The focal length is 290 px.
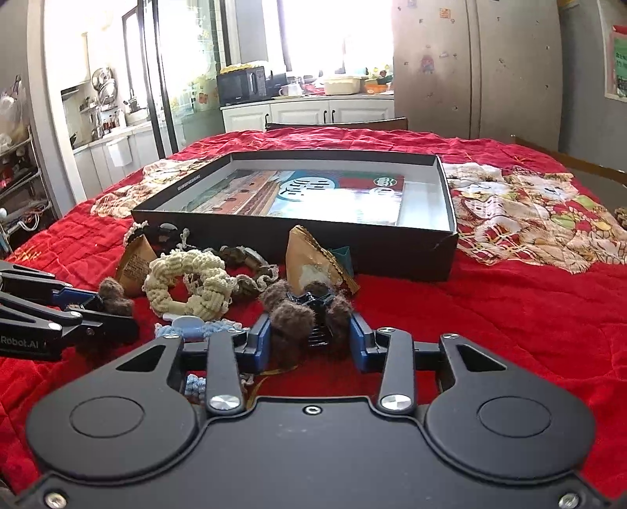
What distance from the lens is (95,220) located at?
38.5cm

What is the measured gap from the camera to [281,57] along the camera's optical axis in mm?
2103

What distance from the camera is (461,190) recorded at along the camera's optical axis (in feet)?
1.127

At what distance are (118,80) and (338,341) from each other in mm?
4401

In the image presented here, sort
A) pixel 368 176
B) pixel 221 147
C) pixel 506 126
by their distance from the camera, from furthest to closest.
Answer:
pixel 506 126
pixel 221 147
pixel 368 176

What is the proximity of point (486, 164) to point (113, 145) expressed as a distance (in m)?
3.195

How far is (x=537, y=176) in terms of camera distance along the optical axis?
37.1cm

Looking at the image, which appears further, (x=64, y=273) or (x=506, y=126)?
(x=506, y=126)

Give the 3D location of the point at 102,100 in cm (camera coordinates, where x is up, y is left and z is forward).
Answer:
(196.4, 280.3, 278.2)

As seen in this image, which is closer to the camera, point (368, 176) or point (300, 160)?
point (368, 176)

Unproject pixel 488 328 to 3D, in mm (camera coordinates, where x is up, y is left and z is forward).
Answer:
(-53, -113, 157)

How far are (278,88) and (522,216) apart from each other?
2.147 m

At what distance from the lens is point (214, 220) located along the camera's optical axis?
24.1cm

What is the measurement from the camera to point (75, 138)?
9.118ft

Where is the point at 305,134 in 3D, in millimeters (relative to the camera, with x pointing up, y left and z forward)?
(275, 17, 678)

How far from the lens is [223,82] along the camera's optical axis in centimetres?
198.6

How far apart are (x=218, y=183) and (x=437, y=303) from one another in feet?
1.146

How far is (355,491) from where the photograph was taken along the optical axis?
0.109ft

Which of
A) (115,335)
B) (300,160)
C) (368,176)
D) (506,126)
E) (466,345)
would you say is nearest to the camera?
(466,345)

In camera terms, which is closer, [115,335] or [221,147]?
[115,335]

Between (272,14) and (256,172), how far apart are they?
235.9cm

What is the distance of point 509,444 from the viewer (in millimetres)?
35

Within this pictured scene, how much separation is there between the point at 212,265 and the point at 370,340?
0.126 m
